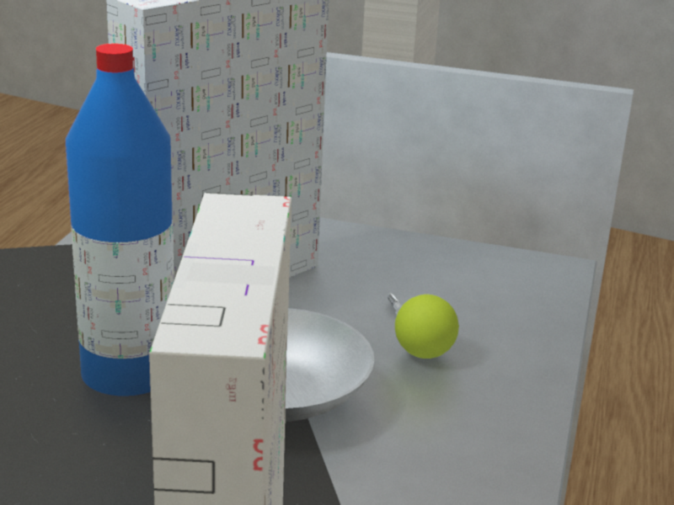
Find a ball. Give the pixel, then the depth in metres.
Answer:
(426, 326), 1.061 metres

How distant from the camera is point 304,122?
3.835 ft

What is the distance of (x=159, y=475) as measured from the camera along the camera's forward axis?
1.839ft

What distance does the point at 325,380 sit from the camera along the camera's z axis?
104.6 centimetres

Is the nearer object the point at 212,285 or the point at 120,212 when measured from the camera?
the point at 212,285

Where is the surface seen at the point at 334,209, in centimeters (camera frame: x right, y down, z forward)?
(-0.4, -5.8, 152.4)

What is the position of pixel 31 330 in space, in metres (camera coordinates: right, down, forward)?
(-0.304, 0.078, 1.113)

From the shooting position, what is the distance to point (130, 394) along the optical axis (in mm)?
1016

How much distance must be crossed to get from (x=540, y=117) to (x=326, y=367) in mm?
508

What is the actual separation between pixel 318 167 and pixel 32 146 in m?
2.74

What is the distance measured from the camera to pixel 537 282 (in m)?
1.26

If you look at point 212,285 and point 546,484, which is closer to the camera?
point 212,285

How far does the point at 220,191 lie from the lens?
111.9 cm

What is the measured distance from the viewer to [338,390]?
1.02 m

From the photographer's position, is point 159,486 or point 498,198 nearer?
point 159,486

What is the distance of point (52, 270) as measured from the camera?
122.9 cm

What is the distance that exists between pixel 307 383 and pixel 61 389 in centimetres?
22.6

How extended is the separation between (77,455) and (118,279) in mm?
153
